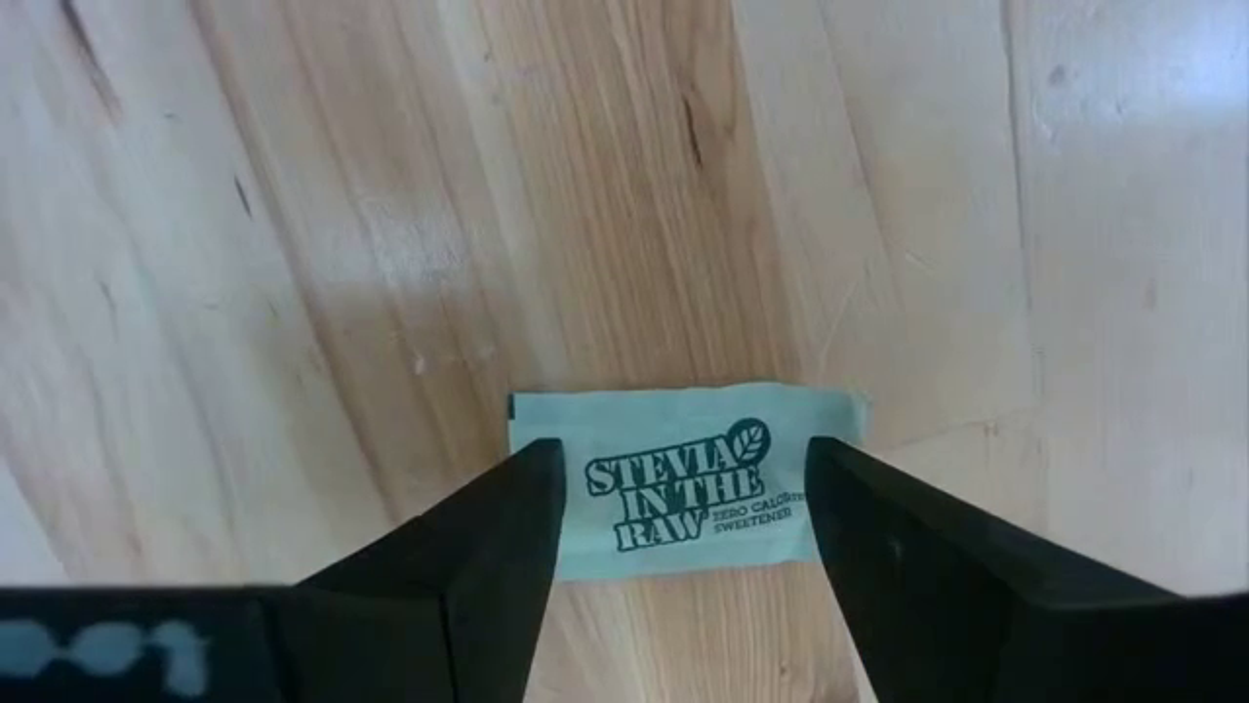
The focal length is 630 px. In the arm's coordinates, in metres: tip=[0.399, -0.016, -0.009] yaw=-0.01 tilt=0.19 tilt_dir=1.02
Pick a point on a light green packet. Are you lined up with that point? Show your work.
Light green packet: at (684, 481)
Where the gripper would land: (688, 468)
Error right in the image ~ 0.000 m
Error up in the image ~ -0.003 m
Image right, in the arm's axes = (cos(yaw), sin(yaw)) = (cos(-0.01), sin(-0.01)) = (1.000, -0.010)
Image up, in the arm's axes = (-sin(yaw), cos(yaw)) = (0.010, 1.000)
Move = error right * image right + error up * image up = 0.000 * (1.000, -0.010) + (-0.003) * (0.010, 1.000) = (0.000, -0.003) m
Goal = tip + move = (0.399, -0.016) + (0.000, -0.003) = (0.399, -0.019) m
Length of the move = sqrt(0.000**2 + (-0.003)**2) = 0.003 m
Lined up (within 0.02 m)? 0.003 < 0.02, so yes
